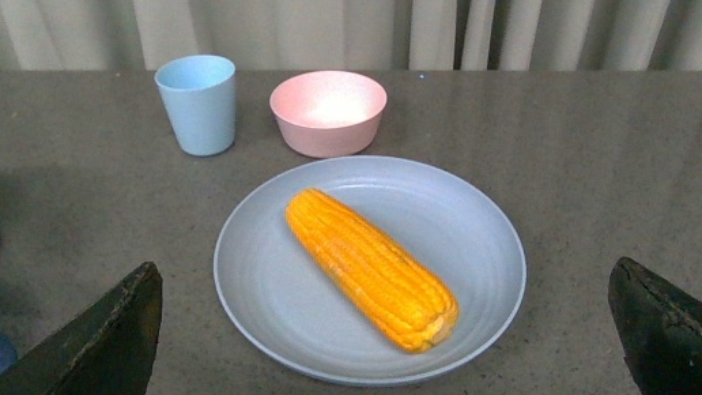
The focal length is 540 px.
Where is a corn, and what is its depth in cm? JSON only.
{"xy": [397, 293], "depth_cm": 33.8}
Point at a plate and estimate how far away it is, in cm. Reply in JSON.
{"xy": [279, 300], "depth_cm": 38.3}
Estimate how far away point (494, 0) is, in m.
0.652
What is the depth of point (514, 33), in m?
0.674
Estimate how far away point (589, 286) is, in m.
0.398
